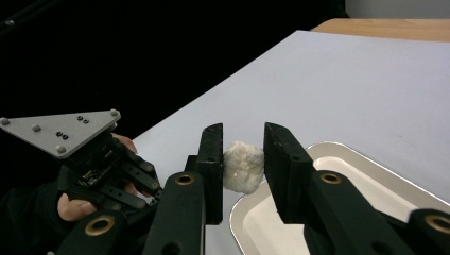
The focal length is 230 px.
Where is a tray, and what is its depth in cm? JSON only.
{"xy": [264, 236], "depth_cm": 23.0}
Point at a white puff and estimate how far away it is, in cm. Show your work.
Location: (242, 155)
Opposite edges: (242, 191), (244, 143)
Size in the image = √((244 − 242)² + (191 − 143)²) = 48 px
Actual size ≈ 1.9 cm
Depth = focal length × actual size / size in the image = 230 × 1.9 / 48 = 9.1 cm
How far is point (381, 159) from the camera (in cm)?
23.3
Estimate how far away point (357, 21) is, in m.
0.51
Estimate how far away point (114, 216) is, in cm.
5.8
